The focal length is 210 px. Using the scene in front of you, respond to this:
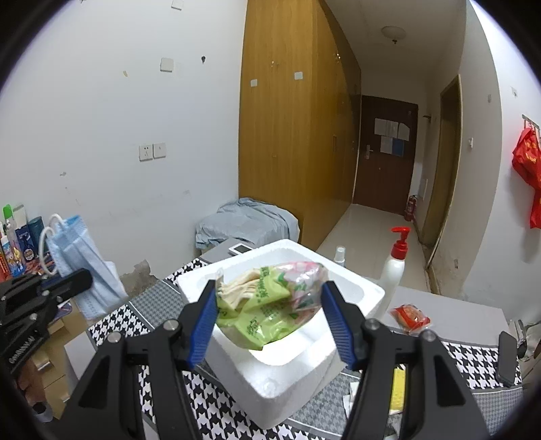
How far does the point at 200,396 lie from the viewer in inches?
8.27

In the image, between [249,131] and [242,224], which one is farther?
[249,131]

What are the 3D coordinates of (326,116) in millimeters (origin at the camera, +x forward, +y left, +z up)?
(1425, -436, 900)

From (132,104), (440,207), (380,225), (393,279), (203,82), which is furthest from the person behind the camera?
(380,225)

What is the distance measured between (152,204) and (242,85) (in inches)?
43.50

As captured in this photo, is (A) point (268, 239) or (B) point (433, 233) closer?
(A) point (268, 239)

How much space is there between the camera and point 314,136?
1.31 metres

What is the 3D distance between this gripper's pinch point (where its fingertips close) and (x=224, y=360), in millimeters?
89

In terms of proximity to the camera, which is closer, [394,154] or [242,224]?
[242,224]

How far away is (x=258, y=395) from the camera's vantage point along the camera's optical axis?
4.22 inches

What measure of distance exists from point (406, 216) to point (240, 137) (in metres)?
2.97

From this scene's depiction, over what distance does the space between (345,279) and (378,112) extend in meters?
3.72

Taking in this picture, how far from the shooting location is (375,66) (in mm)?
2328

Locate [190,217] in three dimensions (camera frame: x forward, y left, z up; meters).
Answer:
(1.301, 0.535, 0.086)

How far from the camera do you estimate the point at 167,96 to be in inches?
34.35

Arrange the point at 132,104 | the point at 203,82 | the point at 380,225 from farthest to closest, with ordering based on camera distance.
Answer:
the point at 380,225 → the point at 203,82 → the point at 132,104

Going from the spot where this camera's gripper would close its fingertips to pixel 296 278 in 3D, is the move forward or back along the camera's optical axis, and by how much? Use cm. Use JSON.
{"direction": "back", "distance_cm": 2.1}

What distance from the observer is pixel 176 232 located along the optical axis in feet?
4.02

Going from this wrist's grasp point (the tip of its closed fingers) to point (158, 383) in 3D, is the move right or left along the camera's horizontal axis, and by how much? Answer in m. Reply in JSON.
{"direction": "left", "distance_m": 0.036}

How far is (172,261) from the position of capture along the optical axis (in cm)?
124.9

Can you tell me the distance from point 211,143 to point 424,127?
336.6 centimetres

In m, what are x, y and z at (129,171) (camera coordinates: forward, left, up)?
(0.846, 0.719, 0.301)

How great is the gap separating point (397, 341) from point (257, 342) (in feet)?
0.23

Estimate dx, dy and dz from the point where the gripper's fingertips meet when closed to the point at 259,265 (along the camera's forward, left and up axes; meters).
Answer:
(0.146, 0.017, -0.011)

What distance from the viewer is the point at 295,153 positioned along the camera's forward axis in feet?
4.33

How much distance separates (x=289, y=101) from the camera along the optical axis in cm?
119.2

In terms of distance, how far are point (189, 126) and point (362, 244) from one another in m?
2.07
